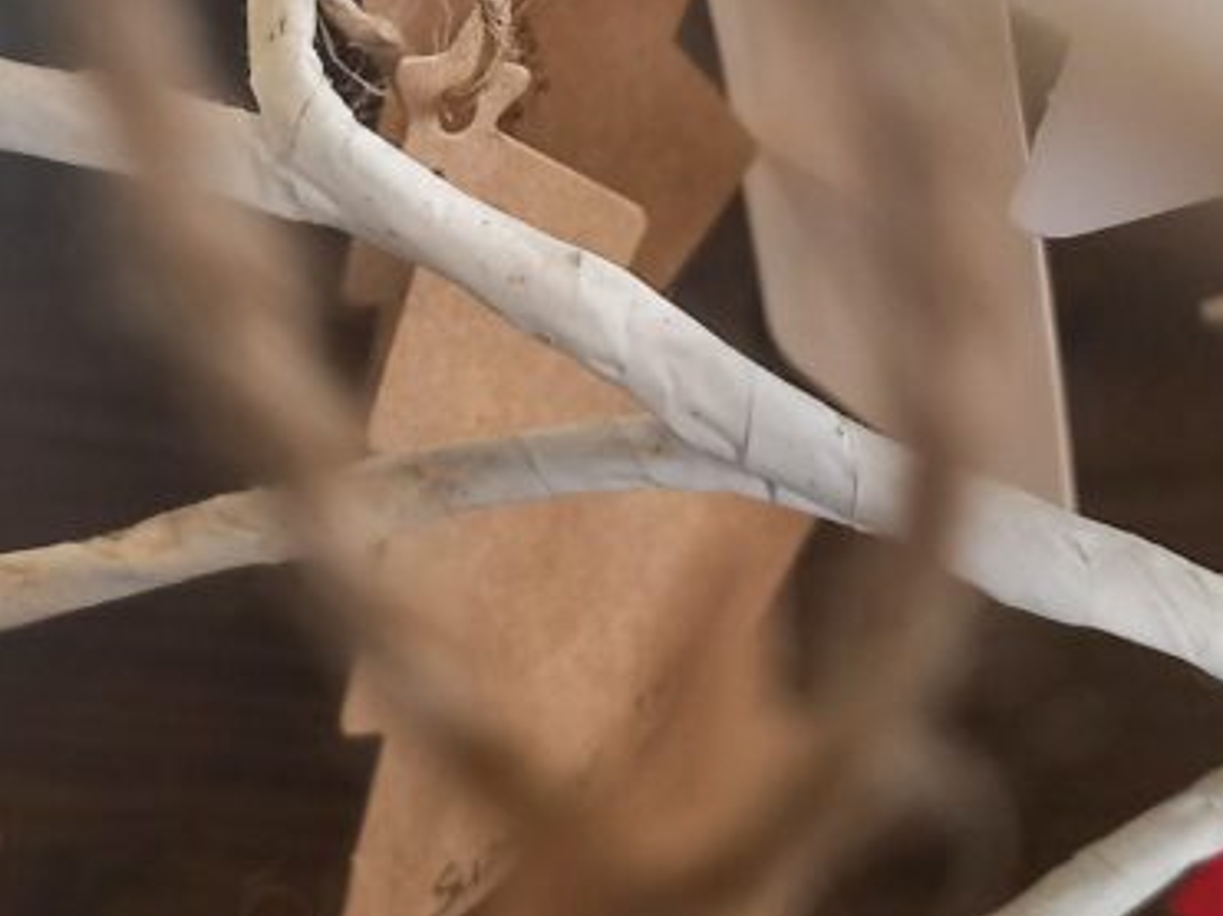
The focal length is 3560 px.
The paper tag at (529, 568) from the surface at (219, 779), distance?
A. 8 centimetres B. 5 centimetres
Answer: A
The surface at (140, 640) from the surface at (77, 822), distance in cm? Round it.
Answer: 3 centimetres
Looking at this photo, would you say the surface at (219, 779) is nearer to the camera than the paper tag at (529, 568)?
A. No B. Yes
Answer: A
distance camera the surface at (21, 772)
A. 31 centimetres B. 44 centimetres
Answer: B
